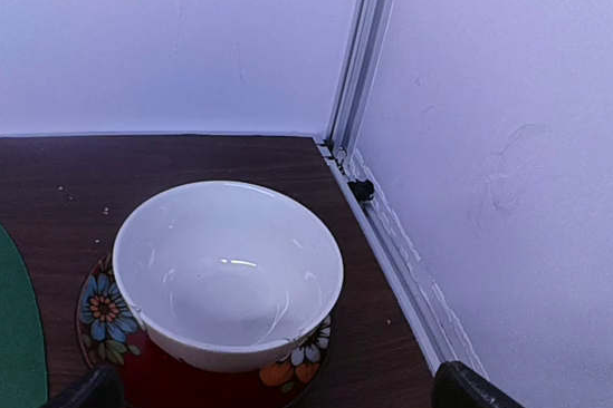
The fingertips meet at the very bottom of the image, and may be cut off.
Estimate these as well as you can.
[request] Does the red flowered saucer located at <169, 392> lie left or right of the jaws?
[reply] Left
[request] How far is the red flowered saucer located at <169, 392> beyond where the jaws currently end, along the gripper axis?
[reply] Roughly 5.8 centimetres
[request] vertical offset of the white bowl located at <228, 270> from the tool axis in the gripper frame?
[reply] Down by 5.0 centimetres
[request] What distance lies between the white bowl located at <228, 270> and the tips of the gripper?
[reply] Roughly 13.9 centimetres
